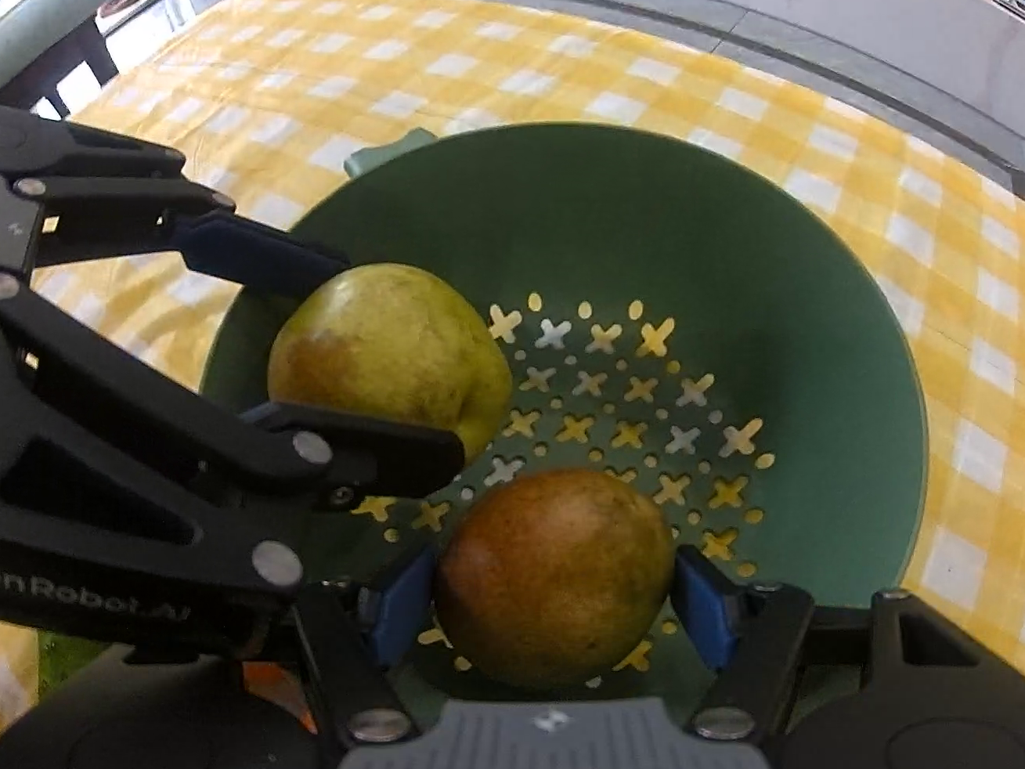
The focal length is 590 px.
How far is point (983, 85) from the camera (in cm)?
96.0
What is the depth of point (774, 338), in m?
0.19
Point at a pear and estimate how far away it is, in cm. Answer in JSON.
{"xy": [385, 340], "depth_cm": 13.0}
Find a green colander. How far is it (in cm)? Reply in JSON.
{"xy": [698, 344], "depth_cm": 22.4}
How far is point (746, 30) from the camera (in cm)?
112.1
